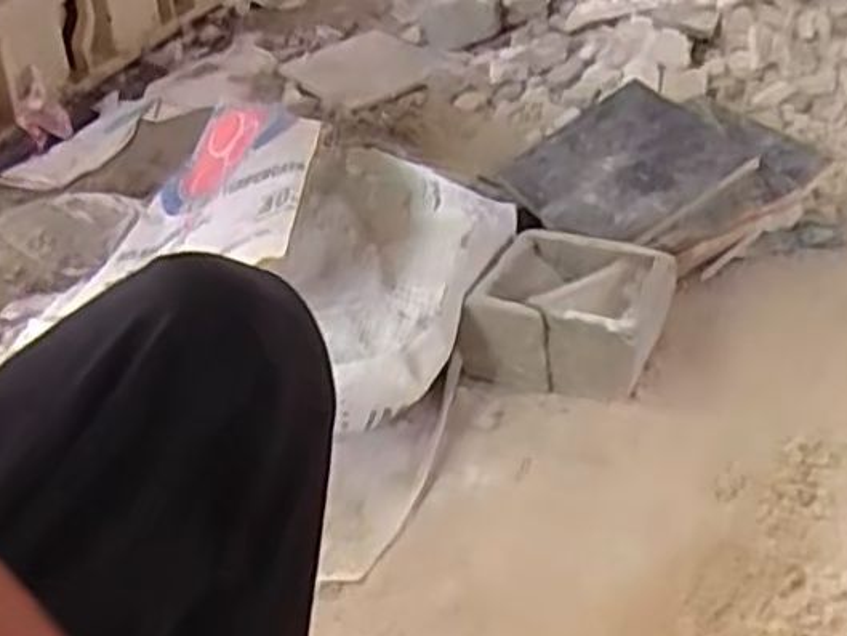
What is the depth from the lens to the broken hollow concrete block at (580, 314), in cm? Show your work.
Edges: (462, 312), (669, 312)
True size across the line of sight ≈ 24.2 cm
Size in pixels = 669 − 462 = 207 px
Focal length ≈ 1020 px
Depth = focal length × true size / size in pixels = 1020 × 24.2 / 207 = 119.2 cm
